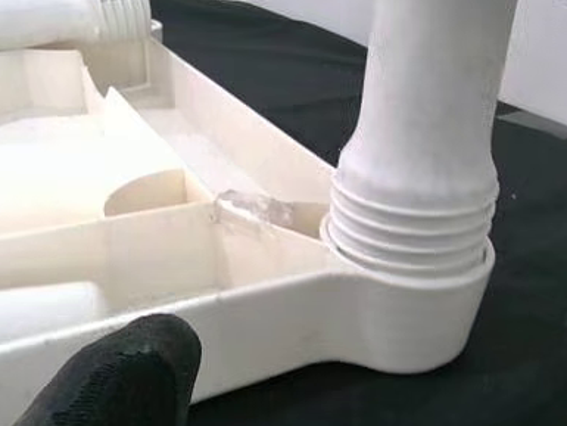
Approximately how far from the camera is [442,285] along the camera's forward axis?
0.544 ft

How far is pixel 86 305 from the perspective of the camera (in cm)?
16.5

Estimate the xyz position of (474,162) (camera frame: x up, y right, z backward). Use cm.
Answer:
(1.4, 5.4, -16.5)

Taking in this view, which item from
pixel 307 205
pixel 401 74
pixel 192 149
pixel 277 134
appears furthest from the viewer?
pixel 192 149

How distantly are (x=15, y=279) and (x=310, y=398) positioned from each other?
9.2cm

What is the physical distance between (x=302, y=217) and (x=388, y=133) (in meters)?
0.04

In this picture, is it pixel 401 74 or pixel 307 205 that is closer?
pixel 401 74

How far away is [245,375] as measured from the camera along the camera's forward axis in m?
0.17

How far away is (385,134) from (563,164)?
24.6 cm

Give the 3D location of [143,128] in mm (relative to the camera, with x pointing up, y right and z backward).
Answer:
(34, -56, -258)

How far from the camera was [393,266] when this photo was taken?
0.17 m

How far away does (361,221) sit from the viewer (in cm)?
16.9

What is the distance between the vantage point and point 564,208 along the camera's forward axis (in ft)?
1.02

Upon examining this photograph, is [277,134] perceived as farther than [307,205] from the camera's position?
Yes

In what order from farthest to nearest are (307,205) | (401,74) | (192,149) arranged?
(192,149), (307,205), (401,74)

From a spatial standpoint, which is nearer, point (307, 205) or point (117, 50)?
point (307, 205)

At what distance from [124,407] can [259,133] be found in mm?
220

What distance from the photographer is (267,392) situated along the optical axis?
0.18 meters

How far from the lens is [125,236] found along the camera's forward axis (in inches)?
7.40

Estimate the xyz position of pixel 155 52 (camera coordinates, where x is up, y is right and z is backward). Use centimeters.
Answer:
(9.9, -7.8, -39.5)

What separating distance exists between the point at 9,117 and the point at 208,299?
0.26 metres

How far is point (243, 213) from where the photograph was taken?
19.2 centimetres
